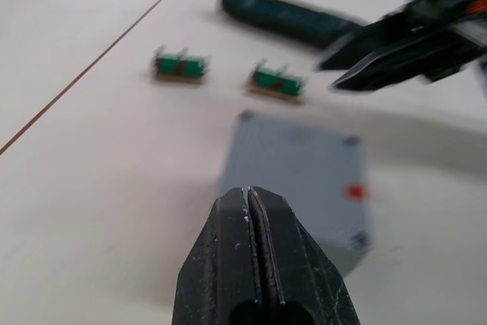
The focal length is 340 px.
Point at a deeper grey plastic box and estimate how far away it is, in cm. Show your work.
Location: (309, 165)
Edge pixels: (225, 168), (365, 211)
Size in the image = √((365 - 225)² + (211 - 168)²) = 146 px
True size ≈ 7.1 cm
Depth = focal length · true size / size in the image = 340 · 7.1 / 146 = 16.5 cm
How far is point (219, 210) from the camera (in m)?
0.08
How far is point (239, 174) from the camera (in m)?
0.17
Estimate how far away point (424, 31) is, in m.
0.22
